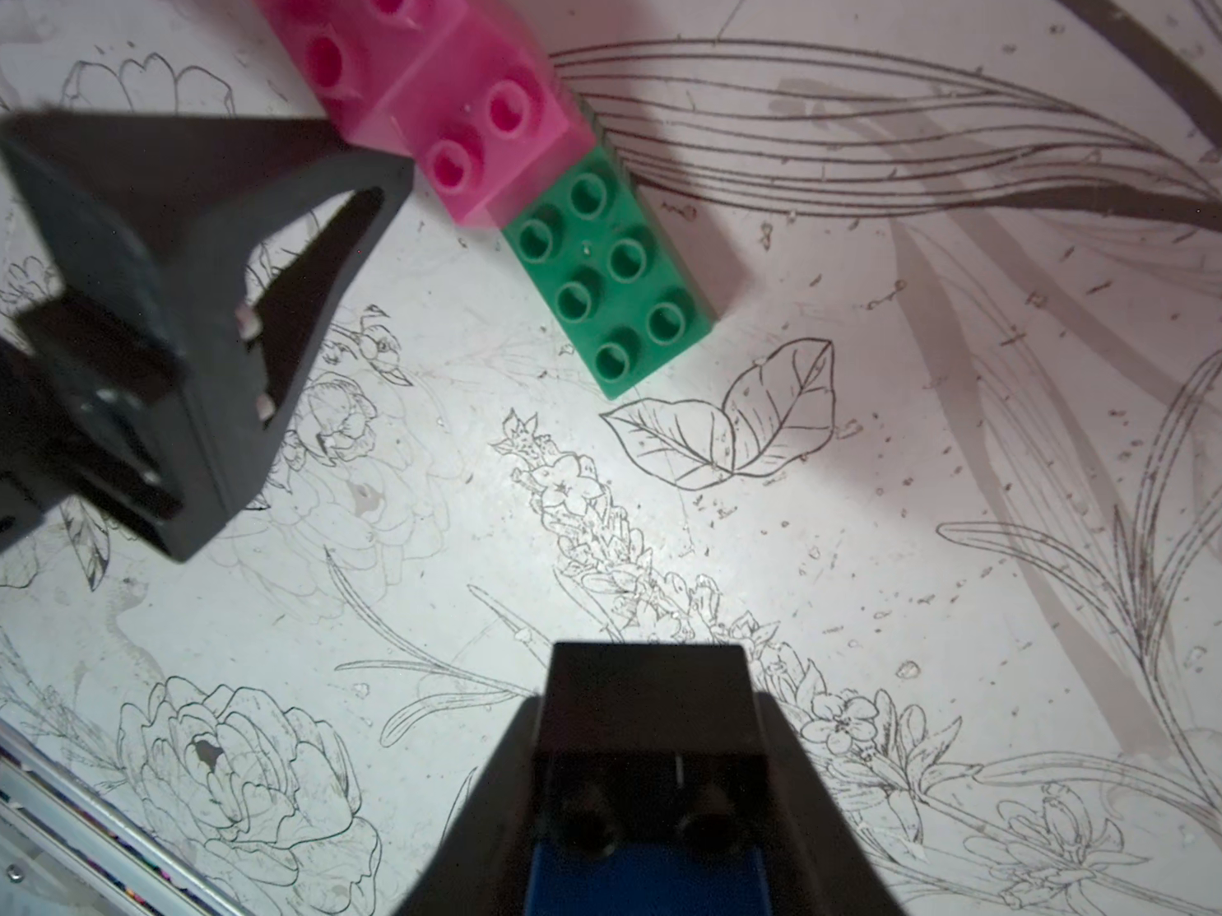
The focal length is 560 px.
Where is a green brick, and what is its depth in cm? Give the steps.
Location: (591, 245)
Edges: (550, 307), (664, 234)
Size in pixels = √((664 - 550)² + (307 - 234)²) = 135 px
Real size ≈ 3.2 cm
Depth = focal length · real size / size in pixels = 560 · 3.2 / 135 = 13.3 cm
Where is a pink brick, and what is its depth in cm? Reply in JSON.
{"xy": [426, 70], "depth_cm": 9.4}
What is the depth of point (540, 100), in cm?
10.7
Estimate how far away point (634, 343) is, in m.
0.135
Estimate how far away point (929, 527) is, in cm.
15.1
